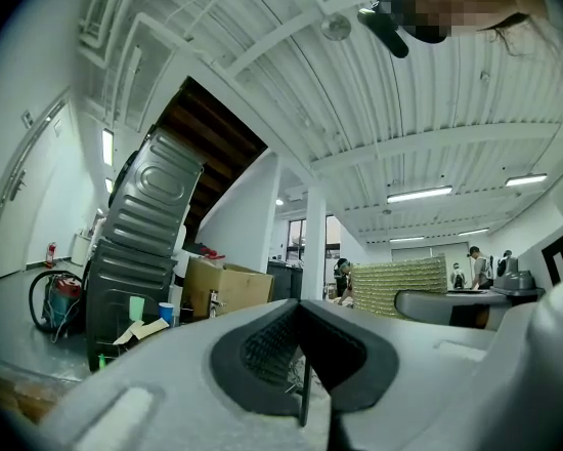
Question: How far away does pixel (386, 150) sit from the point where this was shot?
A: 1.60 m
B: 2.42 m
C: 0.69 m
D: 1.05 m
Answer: A

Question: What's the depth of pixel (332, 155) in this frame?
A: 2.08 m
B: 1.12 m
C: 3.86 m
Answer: A

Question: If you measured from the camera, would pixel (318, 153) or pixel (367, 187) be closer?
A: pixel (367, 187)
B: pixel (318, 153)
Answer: B

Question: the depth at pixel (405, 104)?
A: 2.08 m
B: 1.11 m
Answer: B

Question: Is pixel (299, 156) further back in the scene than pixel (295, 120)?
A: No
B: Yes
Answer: B

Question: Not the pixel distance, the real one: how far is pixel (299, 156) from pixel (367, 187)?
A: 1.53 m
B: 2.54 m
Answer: A

